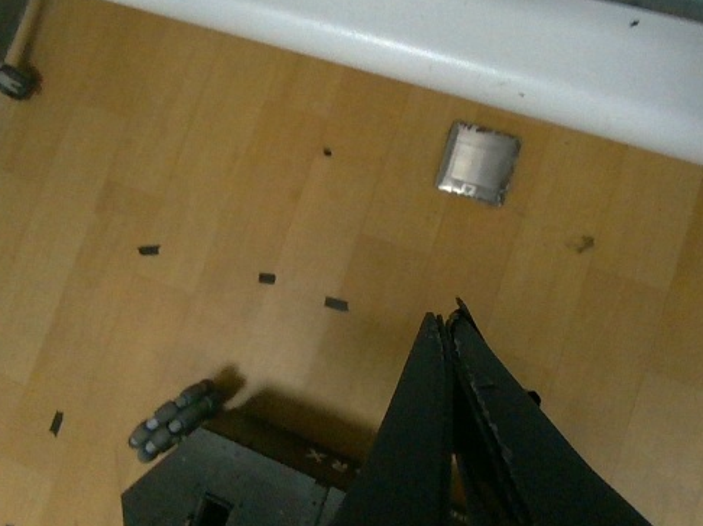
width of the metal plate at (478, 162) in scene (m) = 0.11
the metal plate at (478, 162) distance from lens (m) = 0.93
